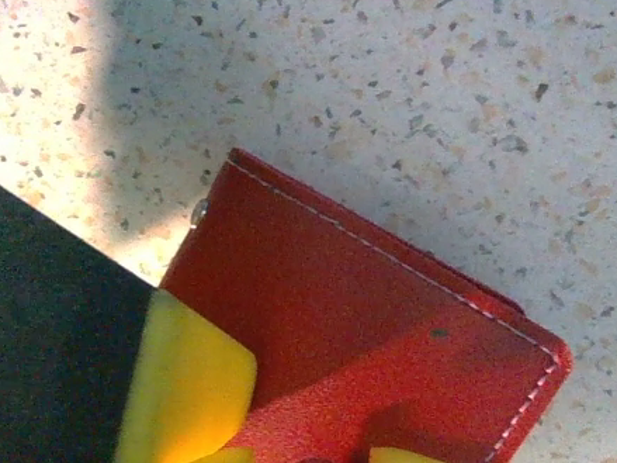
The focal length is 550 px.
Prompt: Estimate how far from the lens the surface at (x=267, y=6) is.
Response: 12.5cm.

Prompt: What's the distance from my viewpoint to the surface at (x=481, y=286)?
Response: 10.9cm.

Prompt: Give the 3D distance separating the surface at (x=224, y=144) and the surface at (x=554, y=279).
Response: 7.8cm.

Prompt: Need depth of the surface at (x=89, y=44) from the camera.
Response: 13.2cm.

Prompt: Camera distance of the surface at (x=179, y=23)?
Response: 12.9cm.

